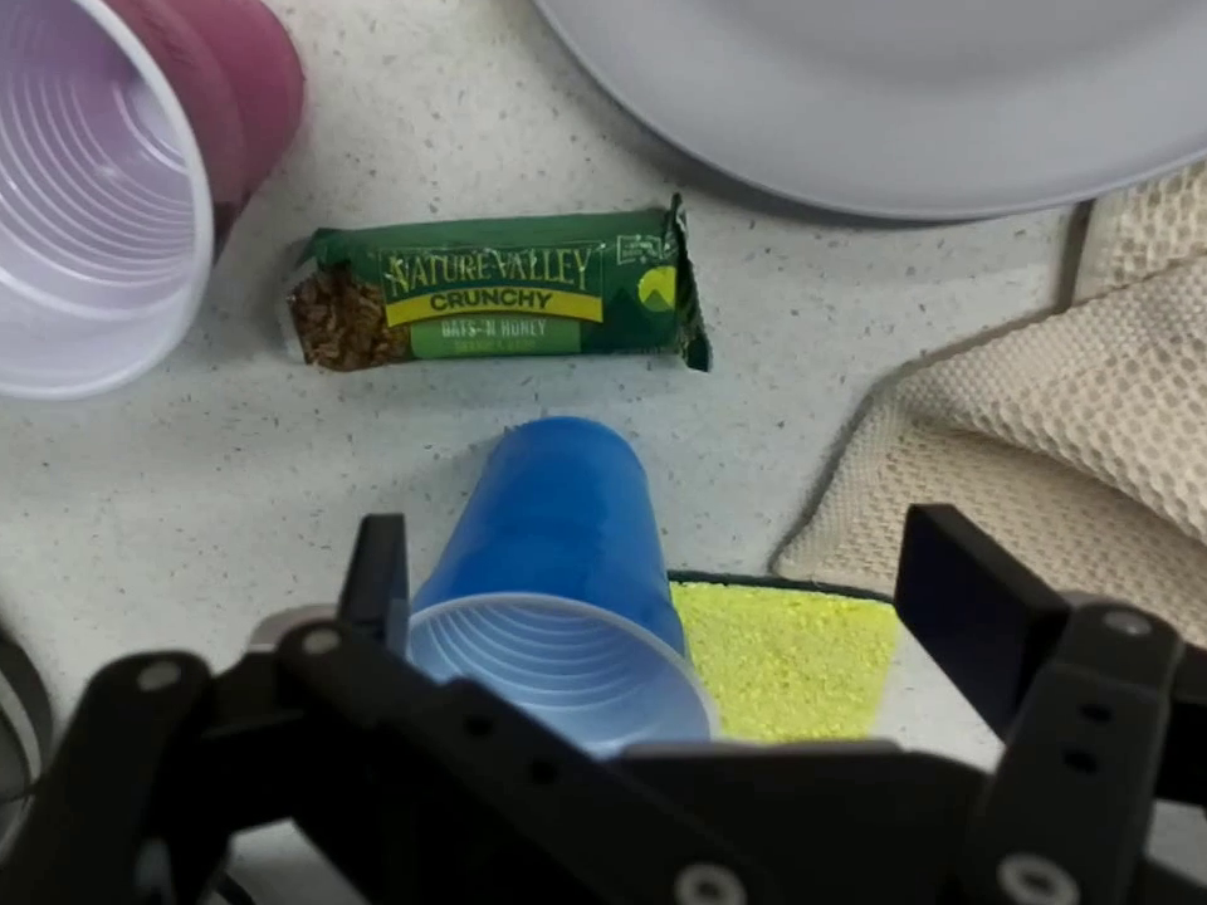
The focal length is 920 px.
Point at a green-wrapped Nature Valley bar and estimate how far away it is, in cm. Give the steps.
Pixel: (492, 288)
Edges: (282, 321), (694, 282)
Span in pixels = sqrt((694 - 282)^2 + (321 - 282)^2) = 414 px
Real span ≈ 12.7 cm
Distance = focal length * real span / span in pixels = 920 * 12.7 / 414 = 28.2 cm
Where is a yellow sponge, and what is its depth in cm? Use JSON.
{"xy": [787, 661], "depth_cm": 34.3}
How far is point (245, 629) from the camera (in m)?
0.384
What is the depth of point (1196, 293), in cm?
25.9
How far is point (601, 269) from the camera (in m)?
0.271
